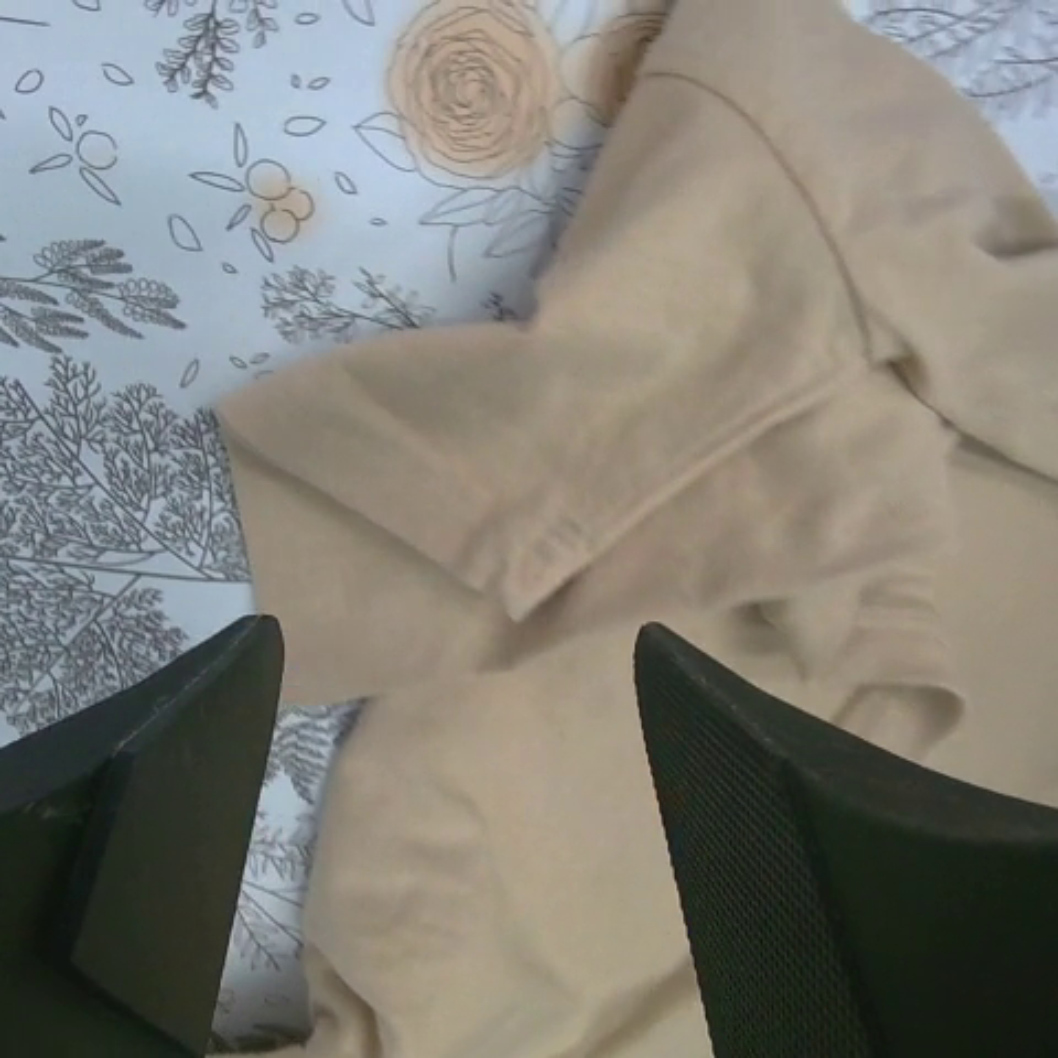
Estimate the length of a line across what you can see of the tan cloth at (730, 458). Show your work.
True span ≈ 26.8 cm
Endpoints: (311, 885), (1015, 168)
Apparent span = √((1015 - 311)² + (885 - 168)²) = 1005 px
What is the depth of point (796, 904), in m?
0.08
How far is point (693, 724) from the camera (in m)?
0.11
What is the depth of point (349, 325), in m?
0.21
